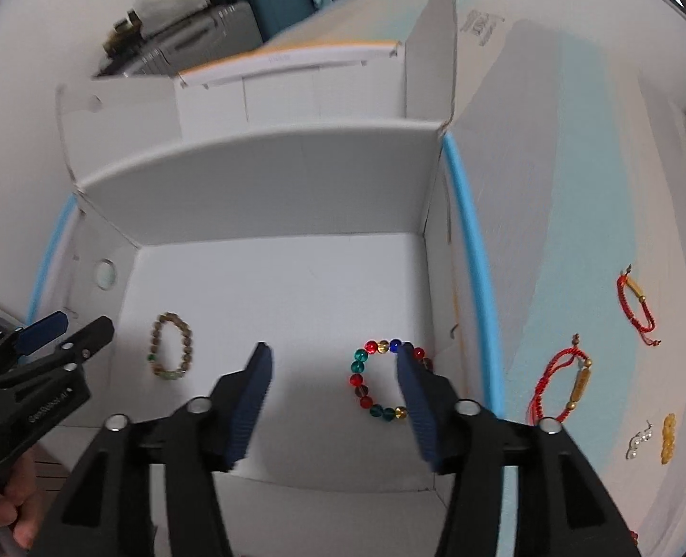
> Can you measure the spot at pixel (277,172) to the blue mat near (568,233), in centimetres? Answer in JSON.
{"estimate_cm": 29.8}
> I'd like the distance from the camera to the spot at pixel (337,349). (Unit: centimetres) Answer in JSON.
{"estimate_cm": 22.6}
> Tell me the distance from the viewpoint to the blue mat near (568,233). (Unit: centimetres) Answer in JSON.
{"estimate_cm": 24.7}
